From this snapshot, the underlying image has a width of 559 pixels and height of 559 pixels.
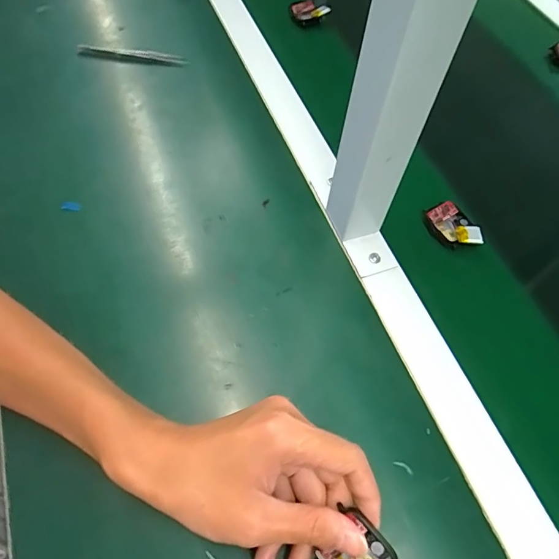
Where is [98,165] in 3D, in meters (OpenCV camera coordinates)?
(-0.181, -0.115, 0.431)

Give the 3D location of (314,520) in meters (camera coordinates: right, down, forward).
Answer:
(0.019, 0.135, 0.240)

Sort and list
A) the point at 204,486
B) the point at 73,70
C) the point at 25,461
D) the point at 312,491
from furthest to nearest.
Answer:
the point at 73,70, the point at 25,461, the point at 312,491, the point at 204,486

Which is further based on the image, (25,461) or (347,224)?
(347,224)

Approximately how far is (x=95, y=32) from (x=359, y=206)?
1.348 ft

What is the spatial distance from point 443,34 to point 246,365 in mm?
256

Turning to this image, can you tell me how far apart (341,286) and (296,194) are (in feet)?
0.33

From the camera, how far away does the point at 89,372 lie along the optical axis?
0.28 meters

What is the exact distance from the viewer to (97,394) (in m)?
0.27

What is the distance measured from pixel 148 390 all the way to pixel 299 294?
14.5 centimetres

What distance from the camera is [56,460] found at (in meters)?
0.30

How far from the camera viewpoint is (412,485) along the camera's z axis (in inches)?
11.75

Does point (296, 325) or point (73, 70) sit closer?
point (296, 325)

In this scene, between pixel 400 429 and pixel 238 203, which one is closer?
pixel 400 429

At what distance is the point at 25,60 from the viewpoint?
50.8 centimetres

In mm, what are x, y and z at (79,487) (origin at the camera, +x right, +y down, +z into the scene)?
(-138, 144, 296)

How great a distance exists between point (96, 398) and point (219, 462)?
8.8cm

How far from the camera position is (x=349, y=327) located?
1.185ft

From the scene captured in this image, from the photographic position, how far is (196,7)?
58.8 cm

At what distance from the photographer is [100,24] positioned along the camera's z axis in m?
0.53

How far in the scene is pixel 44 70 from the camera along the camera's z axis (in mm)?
502

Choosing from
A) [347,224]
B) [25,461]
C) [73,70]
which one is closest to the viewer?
[25,461]

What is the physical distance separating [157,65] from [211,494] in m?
0.48
